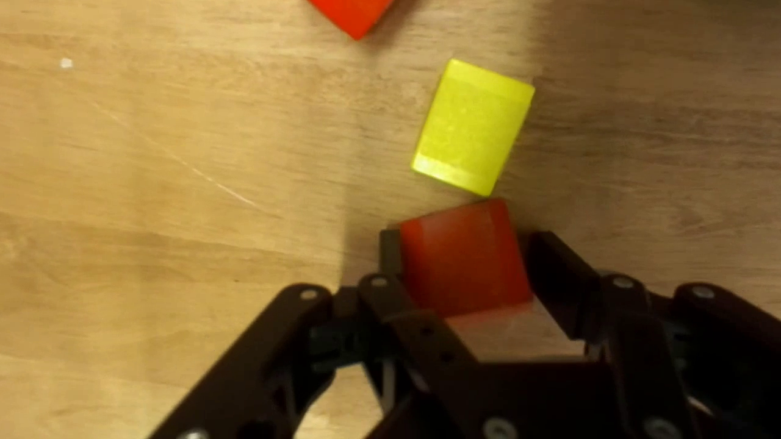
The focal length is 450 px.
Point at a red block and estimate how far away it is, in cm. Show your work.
Position in the image: (465, 262)
Opposite edges: (447, 210), (474, 312)
Apparent size = sqrt((474 - 447)**2 + (312 - 210)**2) = 106 px
True size ~ 3.7 cm
Distance from the camera = focal length * true size / apparent size = 450 * 3.7 / 106 = 15.7 cm
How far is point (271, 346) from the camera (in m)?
0.096
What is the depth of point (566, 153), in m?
0.156
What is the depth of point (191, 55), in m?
0.168
